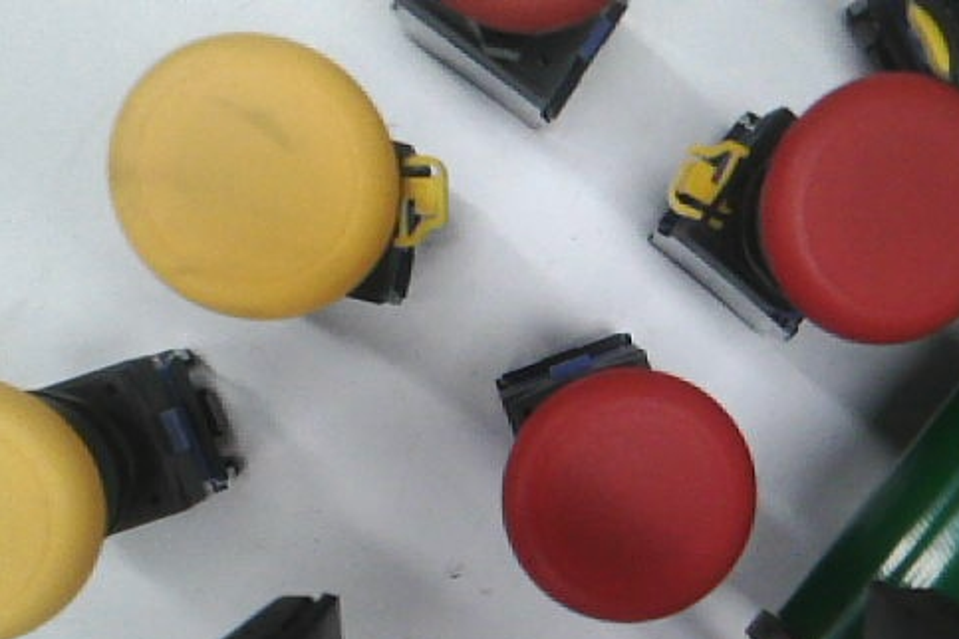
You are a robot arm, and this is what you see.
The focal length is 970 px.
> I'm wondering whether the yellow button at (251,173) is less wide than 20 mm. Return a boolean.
false
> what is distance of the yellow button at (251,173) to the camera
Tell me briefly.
It's 131 mm away.
